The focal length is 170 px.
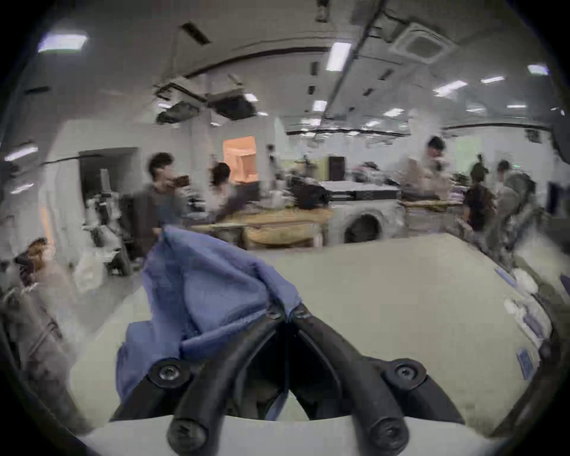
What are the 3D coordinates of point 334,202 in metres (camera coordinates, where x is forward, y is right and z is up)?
(1.189, 0.361, 0.187)

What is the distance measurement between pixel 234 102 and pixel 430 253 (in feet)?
17.850

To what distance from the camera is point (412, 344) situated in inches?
12.23

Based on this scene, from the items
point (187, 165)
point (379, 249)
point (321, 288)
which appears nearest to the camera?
point (321, 288)

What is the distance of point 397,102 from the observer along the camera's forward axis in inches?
180.97

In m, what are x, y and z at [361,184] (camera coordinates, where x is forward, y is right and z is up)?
(1.320, 0.653, 0.376)

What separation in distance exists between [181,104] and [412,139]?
25.444 feet

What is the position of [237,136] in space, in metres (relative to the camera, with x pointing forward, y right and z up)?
(5.305, -1.701, 3.282)

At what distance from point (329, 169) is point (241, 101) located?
15.308ft

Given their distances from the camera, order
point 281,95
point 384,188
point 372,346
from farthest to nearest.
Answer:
point 281,95
point 384,188
point 372,346

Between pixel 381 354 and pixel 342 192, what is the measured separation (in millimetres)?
1046

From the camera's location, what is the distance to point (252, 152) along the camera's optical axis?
5582mm

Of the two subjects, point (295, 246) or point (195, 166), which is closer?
point (295, 246)

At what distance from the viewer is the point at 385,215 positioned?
119.6 cm

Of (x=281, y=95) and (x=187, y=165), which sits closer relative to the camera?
(x=187, y=165)

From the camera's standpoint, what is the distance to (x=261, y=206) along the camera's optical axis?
1244mm

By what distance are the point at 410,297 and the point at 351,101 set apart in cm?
907.2

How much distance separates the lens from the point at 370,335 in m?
0.384

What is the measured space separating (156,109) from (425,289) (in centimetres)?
654.1

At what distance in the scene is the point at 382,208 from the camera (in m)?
1.172

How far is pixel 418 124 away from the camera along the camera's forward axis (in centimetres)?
403.3

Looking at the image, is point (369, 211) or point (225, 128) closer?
point (369, 211)

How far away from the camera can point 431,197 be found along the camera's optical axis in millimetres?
1134
